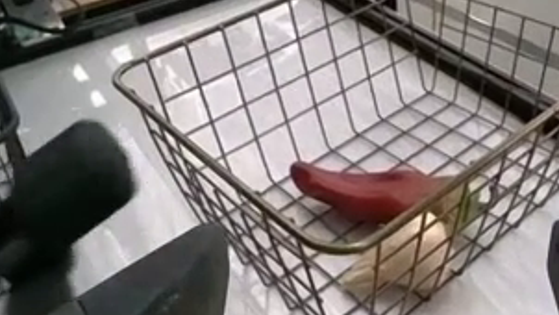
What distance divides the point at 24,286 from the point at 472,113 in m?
0.38

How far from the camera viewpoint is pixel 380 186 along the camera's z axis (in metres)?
0.40

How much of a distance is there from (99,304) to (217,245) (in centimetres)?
2.9

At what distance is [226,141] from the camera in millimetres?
535

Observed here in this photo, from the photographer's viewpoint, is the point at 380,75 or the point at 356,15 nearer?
the point at 380,75

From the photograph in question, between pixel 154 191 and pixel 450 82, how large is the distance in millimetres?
284

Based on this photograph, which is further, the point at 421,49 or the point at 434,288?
the point at 421,49

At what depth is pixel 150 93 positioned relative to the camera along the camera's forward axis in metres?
0.62

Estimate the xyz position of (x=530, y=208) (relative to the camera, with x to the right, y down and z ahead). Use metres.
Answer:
(0.178, 0.036, 0.412)

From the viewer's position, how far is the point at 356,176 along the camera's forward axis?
415 millimetres

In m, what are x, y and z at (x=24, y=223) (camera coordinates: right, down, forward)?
(-0.095, 0.025, 0.236)

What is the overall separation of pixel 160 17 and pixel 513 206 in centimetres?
52.0

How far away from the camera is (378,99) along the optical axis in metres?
0.55

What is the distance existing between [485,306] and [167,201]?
0.25m

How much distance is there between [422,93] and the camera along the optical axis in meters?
0.55

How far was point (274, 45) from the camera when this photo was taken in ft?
2.17

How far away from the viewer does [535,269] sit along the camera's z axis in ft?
1.23

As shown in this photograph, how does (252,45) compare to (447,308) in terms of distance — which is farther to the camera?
(252,45)

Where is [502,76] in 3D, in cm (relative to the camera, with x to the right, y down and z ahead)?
(19.7, -7.1, 51.5)

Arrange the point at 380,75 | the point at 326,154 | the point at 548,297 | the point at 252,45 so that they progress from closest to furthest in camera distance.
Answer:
the point at 548,297 → the point at 326,154 → the point at 380,75 → the point at 252,45

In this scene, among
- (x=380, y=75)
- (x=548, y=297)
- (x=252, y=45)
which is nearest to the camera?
(x=548, y=297)

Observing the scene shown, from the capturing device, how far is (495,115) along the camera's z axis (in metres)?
0.50

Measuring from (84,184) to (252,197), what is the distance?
8.1 cm
